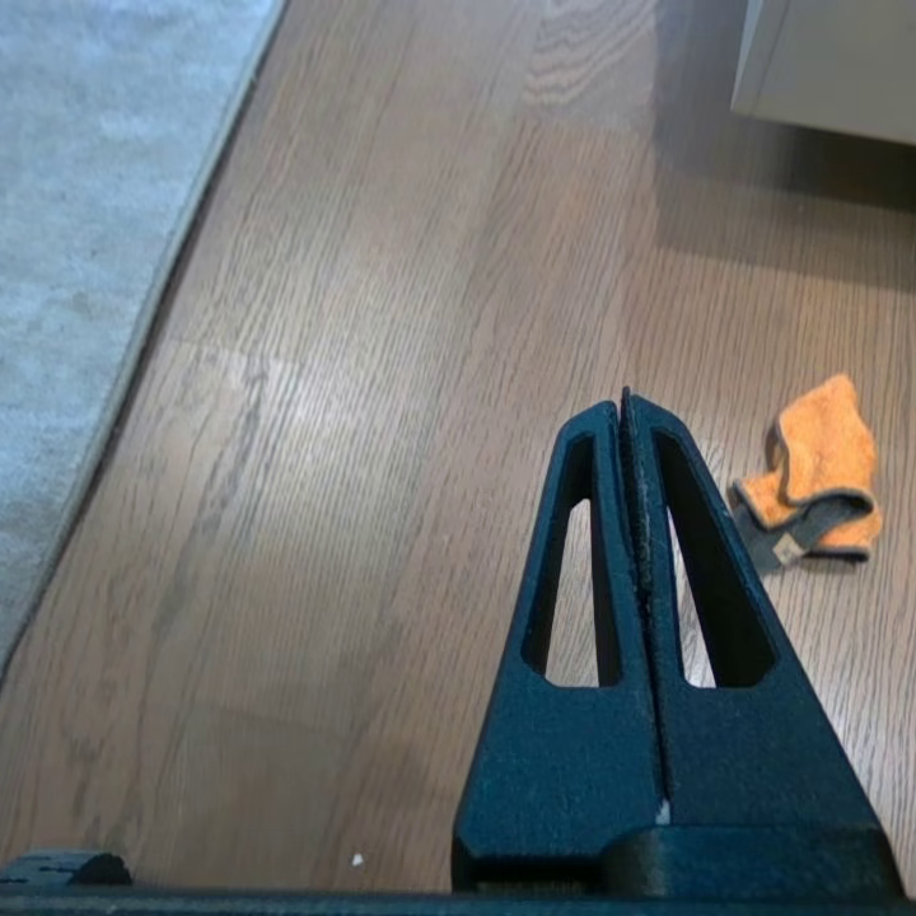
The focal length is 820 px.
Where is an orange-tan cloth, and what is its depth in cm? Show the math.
Location: (821, 447)
Endpoints: (799, 398), (813, 553)
Apparent size = sqrt((813 - 799)^2 + (553 - 398)^2) = 156 px
Physical size: about 13.4 cm
Depth = focal length * physical size / apparent size = 820 * 13.4 / 156 = 70.4 cm
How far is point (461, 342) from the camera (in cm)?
75.3
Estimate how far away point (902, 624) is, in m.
0.658
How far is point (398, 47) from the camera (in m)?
0.862
